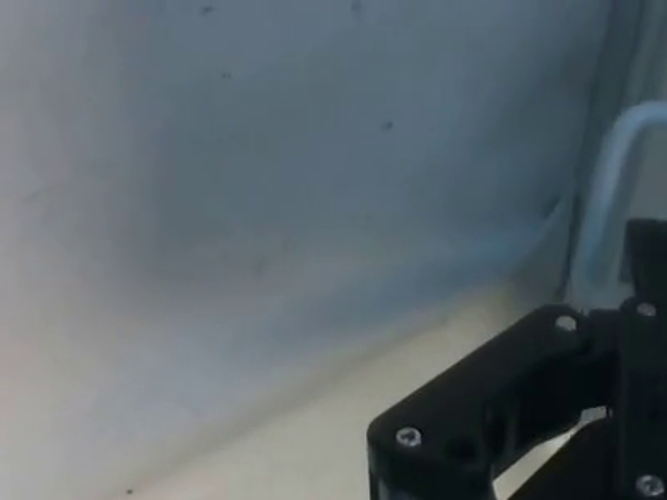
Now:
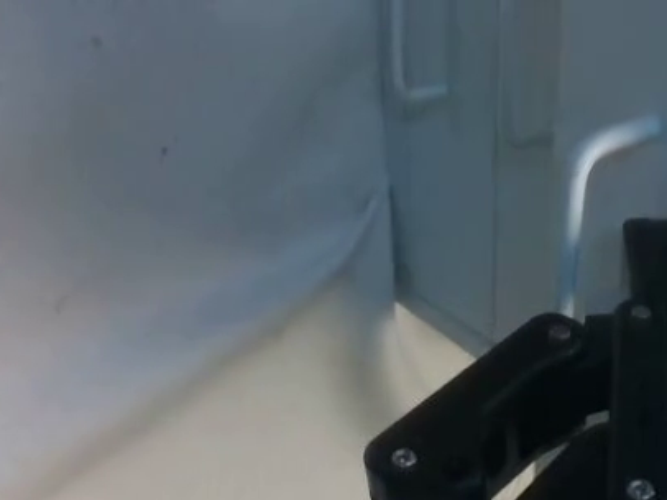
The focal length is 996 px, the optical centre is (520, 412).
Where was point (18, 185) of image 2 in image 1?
[252, 139]
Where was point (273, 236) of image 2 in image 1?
[463, 225]
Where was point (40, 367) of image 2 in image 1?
[227, 325]
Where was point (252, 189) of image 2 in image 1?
[456, 176]
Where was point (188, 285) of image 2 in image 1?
[377, 263]
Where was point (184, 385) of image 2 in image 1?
[350, 362]
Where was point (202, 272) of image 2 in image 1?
[393, 252]
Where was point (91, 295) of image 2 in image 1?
[290, 260]
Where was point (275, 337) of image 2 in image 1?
[440, 326]
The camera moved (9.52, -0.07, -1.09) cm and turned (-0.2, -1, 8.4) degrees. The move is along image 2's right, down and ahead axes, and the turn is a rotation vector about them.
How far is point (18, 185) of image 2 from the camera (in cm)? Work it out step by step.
Same point in image 1: (252, 139)
Lens distortion: small
With the camera's turn undone = (252, 139) rotated by (0.2, 1, -8.4) degrees = (233, 177)
Disparity in x = 233 - 18 = 215 px
Pixels from centre = 233 - 520 = -287 px
Depth = (focal length · move right - pixels from centre · move ahead) / disparity = (996 · 9.52 - (-287) · (-1.09)) / 215 = (9481.92 - 312.83) / 215 = 9169.09 / 215 = 42.6 cm
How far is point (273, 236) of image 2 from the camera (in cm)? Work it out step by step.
Same point in image 1: (463, 225)
Lens distortion: small
With the camera's turn undone = (463, 225) rotated by (0.2, 1, -8.4) degrees = (453, 231)
Disparity in x = 453 - 273 = 180 px
Pixels from centre = 453 - 520 = -67 px
Depth = (focal length · move right - pixels from centre · move ahead) / disparity = (996 · 9.52 - (-67) · (-1.09)) / 180 = (9481.92 - 73.03) / 180 = 9408.89 / 180 = 52.3 cm
